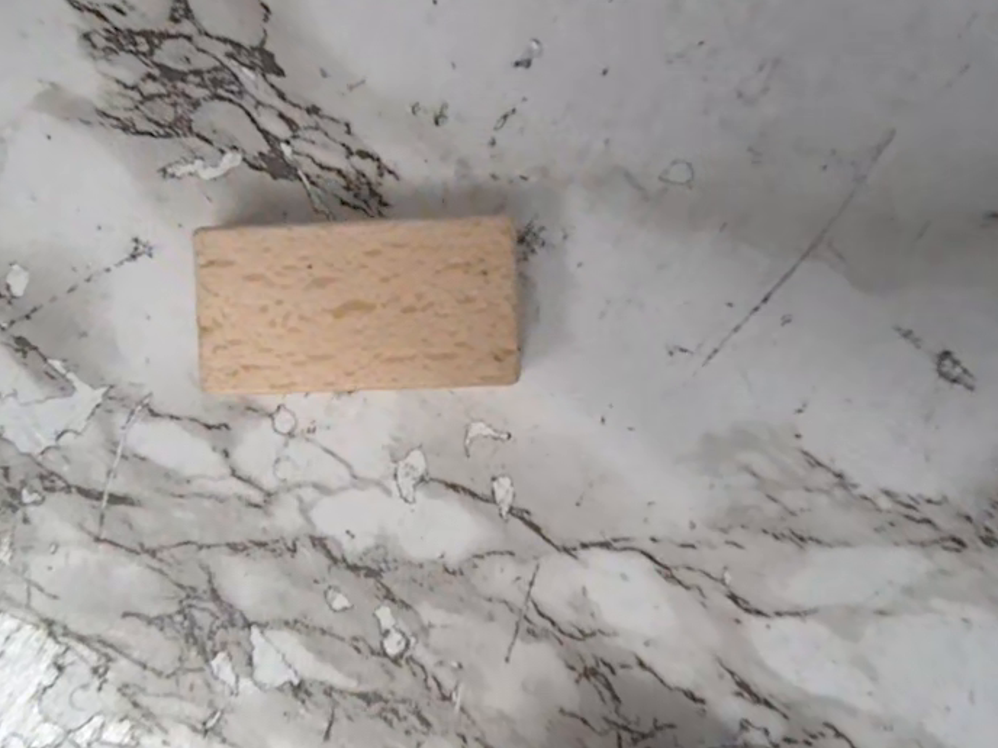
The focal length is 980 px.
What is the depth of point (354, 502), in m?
0.196
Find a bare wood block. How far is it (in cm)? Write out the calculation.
Position in the image: (357, 305)
Endpoints: (196, 313), (521, 300)
Span in pixels = √((521 - 196)² + (313 - 300)²) = 325 px
Physical span ≈ 5.9 cm
Distance from the camera = focal length · physical span / span in pixels = 980 · 5.9 / 325 = 17.8 cm
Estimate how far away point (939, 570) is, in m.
0.192
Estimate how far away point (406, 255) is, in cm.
17.7
